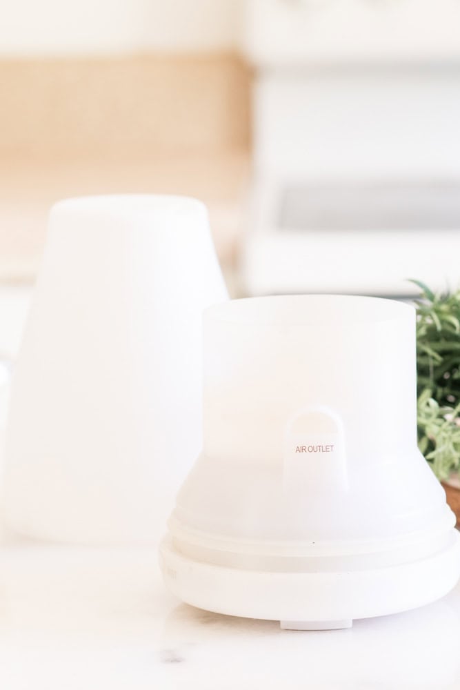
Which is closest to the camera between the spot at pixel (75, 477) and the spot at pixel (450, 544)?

The spot at pixel (450, 544)

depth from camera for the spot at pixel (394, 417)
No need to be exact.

21 inches

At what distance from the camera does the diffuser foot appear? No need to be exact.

21 inches

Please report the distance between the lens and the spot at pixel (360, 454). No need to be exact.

21 inches

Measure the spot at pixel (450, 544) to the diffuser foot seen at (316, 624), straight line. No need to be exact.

2 inches

